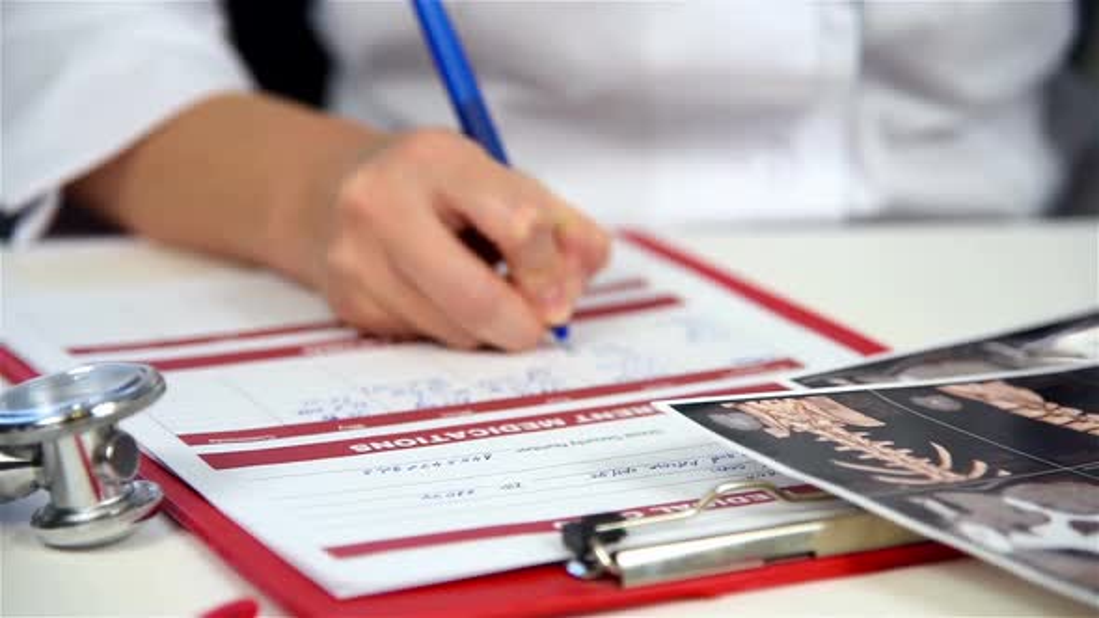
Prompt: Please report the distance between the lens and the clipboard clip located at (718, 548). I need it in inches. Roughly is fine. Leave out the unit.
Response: 22

